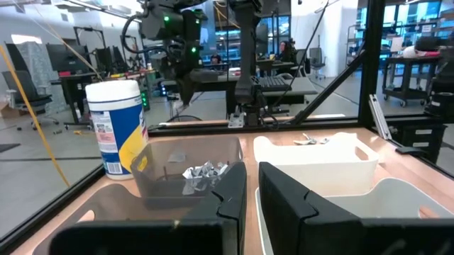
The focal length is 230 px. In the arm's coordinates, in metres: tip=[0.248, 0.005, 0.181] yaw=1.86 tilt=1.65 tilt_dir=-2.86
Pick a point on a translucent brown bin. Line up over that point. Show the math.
Translucent brown bin: pixel (215, 147)
Going straight down, the gripper lands: below the picture
Offset right in the picture ~ -0.051 m
Offset up in the picture ~ 0.377 m
Picture right, in the arm's axes = (cos(yaw), sin(yaw)) = (cos(1.86), sin(1.86)) = (-0.285, 0.958)
Picture up, in the arm's axes = (-sin(yaw), cos(yaw)) = (-0.958, -0.285)
Move = offset right * picture right + offset up * picture up = -0.051 * (-0.285, 0.958) + 0.377 * (-0.958, -0.285) = (-0.347, -0.156) m
New position = tip + move = (0.248, 0.005) + (-0.347, -0.156) = (-0.099, -0.151) m
Length of the move = sqrt((-0.347)**2 + (-0.156)**2) = 0.380 m
Already lined up (within 0.02 m)? 0.380 >= 0.02, so no
